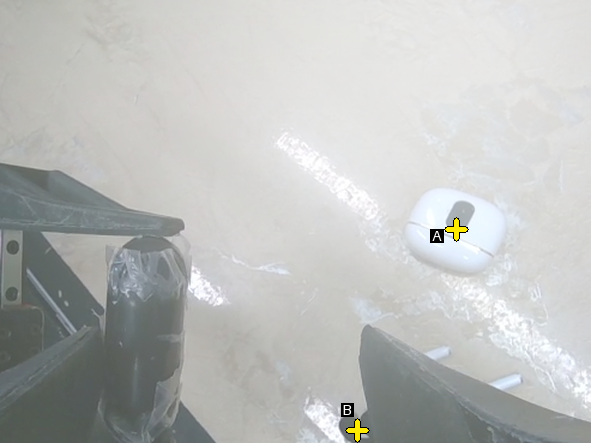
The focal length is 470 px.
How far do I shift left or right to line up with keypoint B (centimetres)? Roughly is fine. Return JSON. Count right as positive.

{"right_cm": 8}

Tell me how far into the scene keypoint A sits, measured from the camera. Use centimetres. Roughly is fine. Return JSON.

{"value_cm": 27}

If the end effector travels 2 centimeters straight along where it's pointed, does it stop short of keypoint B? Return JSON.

{"value": true}

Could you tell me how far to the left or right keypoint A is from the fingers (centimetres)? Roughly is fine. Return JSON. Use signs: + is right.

{"right_cm": 13}

